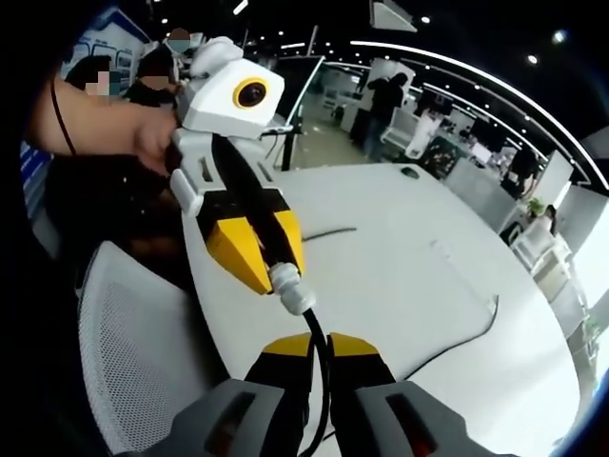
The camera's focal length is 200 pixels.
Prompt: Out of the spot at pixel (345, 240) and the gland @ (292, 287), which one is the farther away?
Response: The spot at pixel (345, 240)

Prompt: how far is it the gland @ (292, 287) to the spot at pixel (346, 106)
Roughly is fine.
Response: 445 centimeters

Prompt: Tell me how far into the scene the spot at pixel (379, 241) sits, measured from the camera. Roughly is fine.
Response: 48 centimeters

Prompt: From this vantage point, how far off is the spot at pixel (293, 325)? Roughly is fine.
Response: 30 centimeters

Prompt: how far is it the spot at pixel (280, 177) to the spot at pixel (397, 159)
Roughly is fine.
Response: 262 centimeters

